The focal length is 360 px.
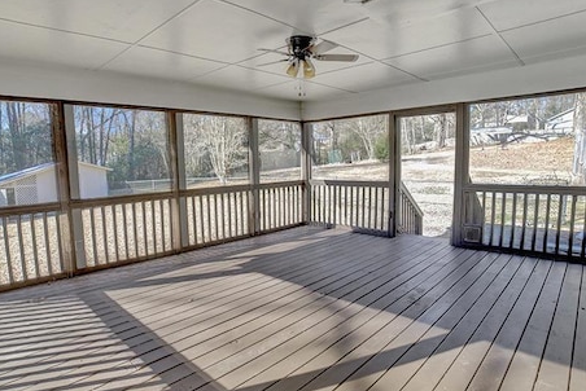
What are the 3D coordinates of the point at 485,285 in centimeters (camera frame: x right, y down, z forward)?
(180, 86, 358)

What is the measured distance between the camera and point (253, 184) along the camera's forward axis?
5839 mm

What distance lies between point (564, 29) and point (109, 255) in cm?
510

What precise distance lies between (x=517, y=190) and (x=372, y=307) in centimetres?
292

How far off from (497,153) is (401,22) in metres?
2.84

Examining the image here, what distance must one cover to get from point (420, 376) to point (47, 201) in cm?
385

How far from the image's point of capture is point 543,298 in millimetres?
3281

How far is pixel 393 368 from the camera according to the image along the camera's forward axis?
2.15 metres

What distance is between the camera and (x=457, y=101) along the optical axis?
16.3 ft

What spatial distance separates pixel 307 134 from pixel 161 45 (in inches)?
154

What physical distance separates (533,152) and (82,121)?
5.37 metres

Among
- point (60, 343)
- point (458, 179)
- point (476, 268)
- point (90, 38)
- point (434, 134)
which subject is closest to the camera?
point (60, 343)

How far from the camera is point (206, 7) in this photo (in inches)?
92.9

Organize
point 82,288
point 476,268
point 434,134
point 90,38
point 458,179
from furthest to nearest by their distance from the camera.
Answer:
1. point 434,134
2. point 458,179
3. point 476,268
4. point 82,288
5. point 90,38

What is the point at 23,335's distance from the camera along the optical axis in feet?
7.86

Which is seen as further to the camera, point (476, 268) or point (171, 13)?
point (476, 268)

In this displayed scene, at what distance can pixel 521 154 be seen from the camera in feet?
15.6

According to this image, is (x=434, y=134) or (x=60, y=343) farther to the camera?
(x=434, y=134)

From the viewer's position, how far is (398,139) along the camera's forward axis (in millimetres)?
5610

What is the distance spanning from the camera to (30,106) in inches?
136

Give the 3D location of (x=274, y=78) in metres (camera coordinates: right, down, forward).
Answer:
(-0.26, -1.47, 4.48)

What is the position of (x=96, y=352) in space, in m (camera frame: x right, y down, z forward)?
(-1.31, 1.05, 2.21)

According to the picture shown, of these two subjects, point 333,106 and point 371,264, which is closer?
point 371,264
